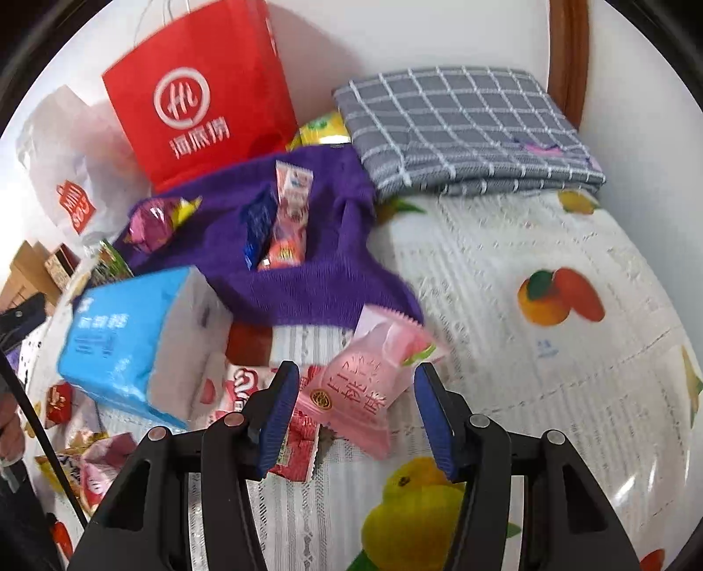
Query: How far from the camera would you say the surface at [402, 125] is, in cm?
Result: I'd say 25.6 centimeters.
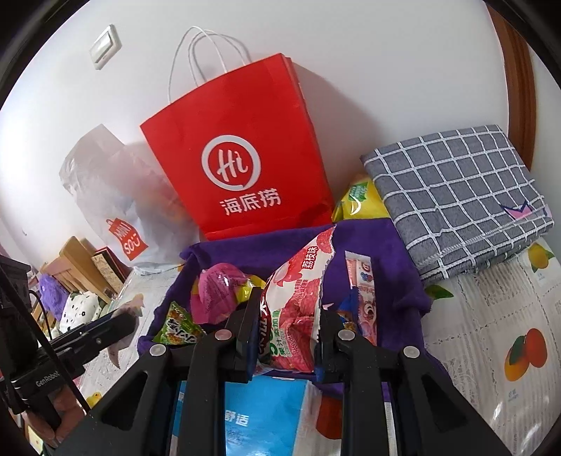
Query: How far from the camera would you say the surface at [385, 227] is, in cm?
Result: I'd say 26.2 centimeters.
